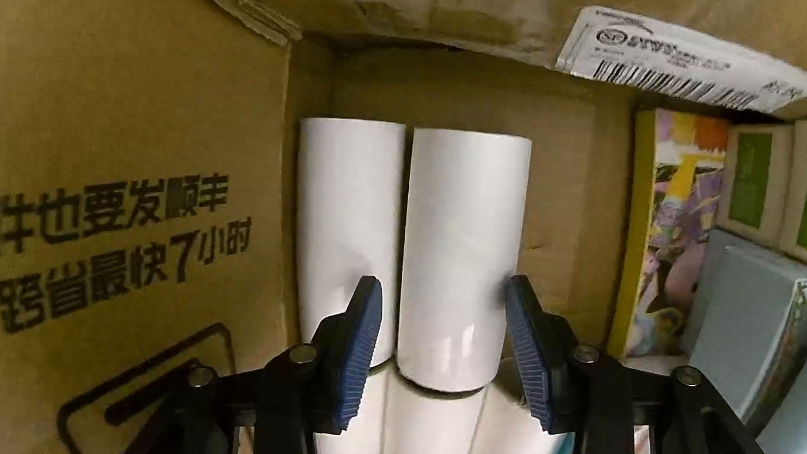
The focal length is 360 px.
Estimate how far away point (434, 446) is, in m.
0.133
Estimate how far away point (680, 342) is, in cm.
14.4
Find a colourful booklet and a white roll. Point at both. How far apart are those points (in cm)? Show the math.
Colourful booklet: at (677, 147), depth: about 13.4 cm
White roll: at (468, 182), depth: about 11.8 cm
Offset across the image: about 9.7 cm
Depth offset = 13.4 - 11.8 = 1.6 cm
Total distance = sqrt(offset across the image^2 + depth offset^2) = sqrt(9.7^2 + 1.6^2) = 9.8 cm
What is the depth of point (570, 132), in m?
0.150
